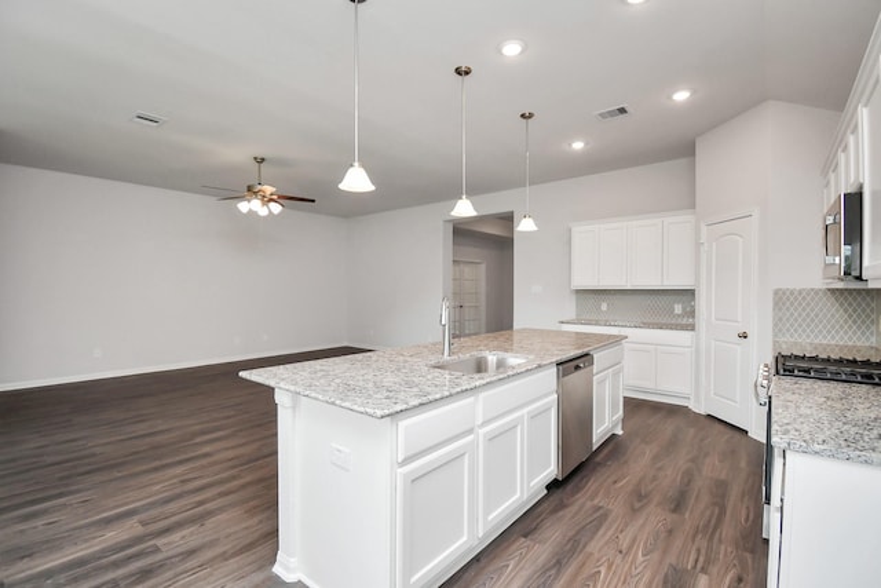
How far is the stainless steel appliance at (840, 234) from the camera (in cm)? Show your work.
Edges: (843, 192), (843, 279)
Real size: about 34.3 cm
Size in the image = 279 - 192 = 87 px
Focal length: about 420 px
Distance from the camera = focal length * real size / size in the image = 420 * 34.3 / 87 = 165.6 cm
